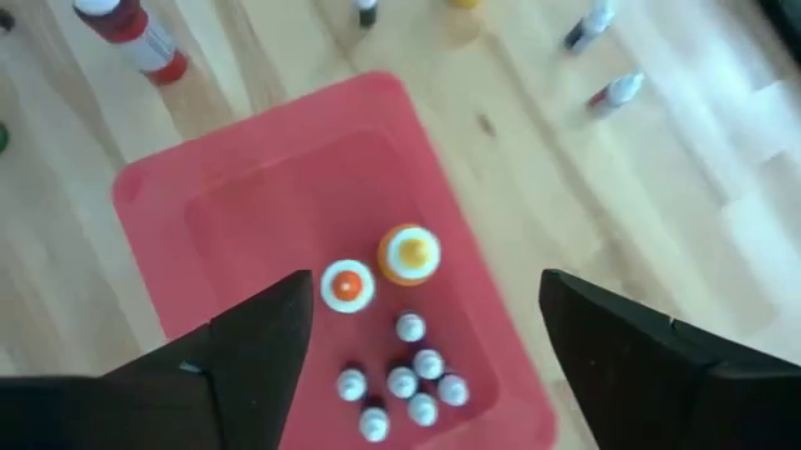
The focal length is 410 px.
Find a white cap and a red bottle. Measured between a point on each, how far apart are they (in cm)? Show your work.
White cap: pixel (423, 411), depth ~ 26.4 cm
Red bottle: pixel (118, 19), depth ~ 24.4 cm
Difference in the image plane ~ 30.8 cm
Depth difference = 26.4 - 24.4 = 2.0 cm
Distance = sqrt(difference in the image plane**2 + depth difference**2) = sqrt(30.8**2 + 2.0**2) = 30.9 cm
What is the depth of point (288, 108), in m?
0.32
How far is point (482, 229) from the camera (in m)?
0.32
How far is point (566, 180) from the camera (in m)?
0.33
